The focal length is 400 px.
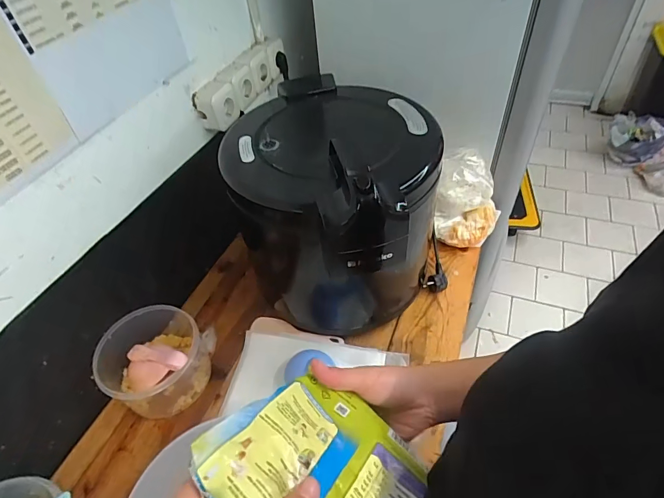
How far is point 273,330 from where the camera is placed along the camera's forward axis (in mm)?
813

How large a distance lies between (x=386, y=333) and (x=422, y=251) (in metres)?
0.204

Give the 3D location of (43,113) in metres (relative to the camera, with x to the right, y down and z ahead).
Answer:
(-0.393, -0.185, 0.548)

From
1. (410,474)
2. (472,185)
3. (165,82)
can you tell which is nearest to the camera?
(410,474)

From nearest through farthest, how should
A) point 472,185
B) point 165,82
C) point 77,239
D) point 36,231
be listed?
point 36,231 → point 77,239 → point 165,82 → point 472,185

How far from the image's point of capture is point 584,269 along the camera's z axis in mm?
1725

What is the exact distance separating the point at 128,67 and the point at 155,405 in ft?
1.943

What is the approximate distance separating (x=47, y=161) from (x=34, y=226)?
3.68 inches

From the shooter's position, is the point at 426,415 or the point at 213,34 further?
the point at 213,34

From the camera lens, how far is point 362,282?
0.823m

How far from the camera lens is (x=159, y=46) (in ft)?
2.350

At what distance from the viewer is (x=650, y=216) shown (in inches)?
70.49

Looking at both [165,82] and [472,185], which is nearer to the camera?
[165,82]

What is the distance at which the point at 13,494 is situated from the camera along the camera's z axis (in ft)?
1.922

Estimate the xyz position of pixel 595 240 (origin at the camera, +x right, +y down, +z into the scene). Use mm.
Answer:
(1175, -37, 1788)

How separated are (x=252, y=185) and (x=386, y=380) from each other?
368mm

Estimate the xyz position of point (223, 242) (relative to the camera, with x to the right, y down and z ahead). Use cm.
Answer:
(-24.9, -1.5, 92.0)

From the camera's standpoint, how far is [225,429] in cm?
24.7

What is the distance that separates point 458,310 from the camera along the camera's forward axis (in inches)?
32.52

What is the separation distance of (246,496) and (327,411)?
0.101 m

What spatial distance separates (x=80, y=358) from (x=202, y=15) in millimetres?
740

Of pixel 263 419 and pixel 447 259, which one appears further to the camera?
pixel 447 259

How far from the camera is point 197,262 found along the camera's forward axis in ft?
2.973
